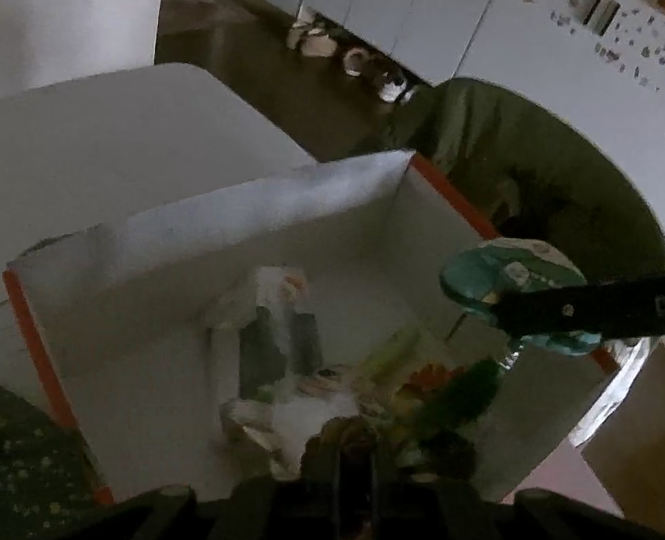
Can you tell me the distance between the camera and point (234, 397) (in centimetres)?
27.3

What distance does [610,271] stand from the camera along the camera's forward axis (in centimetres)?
57.6

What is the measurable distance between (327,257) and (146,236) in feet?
0.473

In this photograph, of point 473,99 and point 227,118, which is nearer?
point 227,118

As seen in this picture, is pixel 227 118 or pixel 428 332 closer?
pixel 428 332

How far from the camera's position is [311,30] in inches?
86.55

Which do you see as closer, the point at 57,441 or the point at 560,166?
the point at 57,441

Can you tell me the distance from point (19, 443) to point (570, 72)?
1.769 metres

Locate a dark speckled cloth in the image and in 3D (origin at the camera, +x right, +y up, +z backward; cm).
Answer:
[18, 471], at (-17.4, -10.3, -22.2)

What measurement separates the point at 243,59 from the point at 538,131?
1.738 metres

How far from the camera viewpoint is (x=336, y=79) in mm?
2158

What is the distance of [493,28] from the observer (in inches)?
63.43

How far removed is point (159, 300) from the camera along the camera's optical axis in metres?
0.293

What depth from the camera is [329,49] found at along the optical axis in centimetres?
222.7

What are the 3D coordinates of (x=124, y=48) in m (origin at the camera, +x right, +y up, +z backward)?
(-0.553, 0.594, -1.179)

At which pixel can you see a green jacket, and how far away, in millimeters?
(544, 159), 655 millimeters

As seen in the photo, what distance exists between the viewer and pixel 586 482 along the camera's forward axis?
0.312 metres

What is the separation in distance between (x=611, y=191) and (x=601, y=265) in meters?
0.106

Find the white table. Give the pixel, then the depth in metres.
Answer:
[23,138], 0.394 metres

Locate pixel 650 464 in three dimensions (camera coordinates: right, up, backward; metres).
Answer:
(0.936, -0.559, -1.213)
